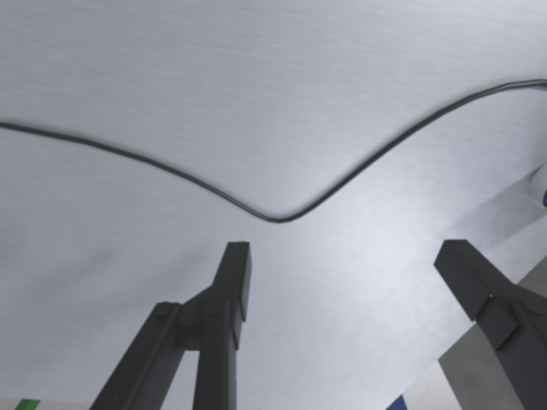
How far forward, along the gripper's axis, is the point at 61,114 from the tips of the jaws?

About 11.9 centimetres.

is the point at 12,102 more right than the gripper fingers
Write 1 for yes and 0 for no.

0

Tell me whether the jaws would still fall short of the point at 18,259 once pushed 7 centimetres along their axis. Write 1 for yes and 0 for no.

1

how far do I still have to push forward to be even with the point at 12,102

Roughly 11.9 centimetres ahead of the tips.

Is the point at 61,114 to your left, gripper-wise? Write 1 for yes and 0 for no.

1

